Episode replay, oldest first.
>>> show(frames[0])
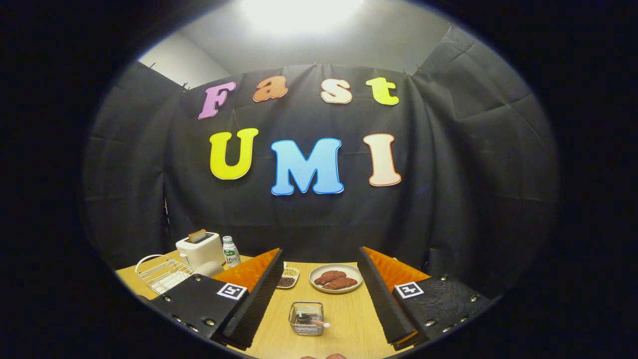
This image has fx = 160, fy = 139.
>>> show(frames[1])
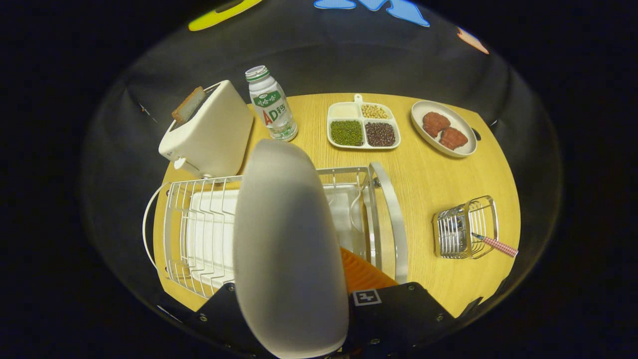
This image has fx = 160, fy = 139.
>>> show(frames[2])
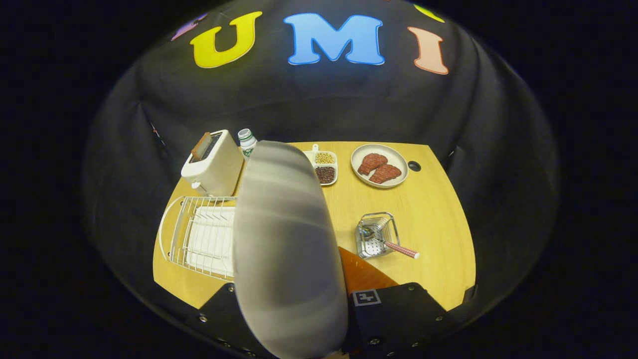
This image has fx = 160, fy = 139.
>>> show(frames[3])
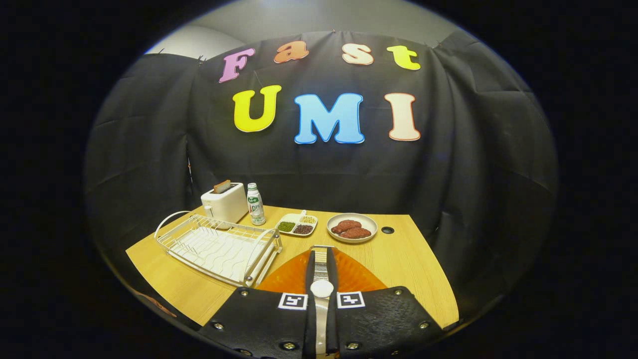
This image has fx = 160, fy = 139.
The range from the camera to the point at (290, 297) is 6 centimetres.
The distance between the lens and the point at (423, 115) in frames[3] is 66 centimetres.
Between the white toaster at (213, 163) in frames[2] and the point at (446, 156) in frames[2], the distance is 112 centimetres.
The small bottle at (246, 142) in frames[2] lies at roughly 40 centimetres from the camera.
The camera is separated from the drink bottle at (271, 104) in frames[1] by 24 centimetres.
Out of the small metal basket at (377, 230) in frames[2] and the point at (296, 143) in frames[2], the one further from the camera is the point at (296, 143) in frames[2].
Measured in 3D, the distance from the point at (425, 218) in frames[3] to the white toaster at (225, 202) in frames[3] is 102 centimetres.
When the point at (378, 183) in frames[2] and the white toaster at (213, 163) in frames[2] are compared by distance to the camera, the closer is the white toaster at (213, 163) in frames[2].
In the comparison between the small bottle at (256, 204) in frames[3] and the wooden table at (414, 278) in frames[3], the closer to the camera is the wooden table.
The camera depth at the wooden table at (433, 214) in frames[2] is 42 centimetres.
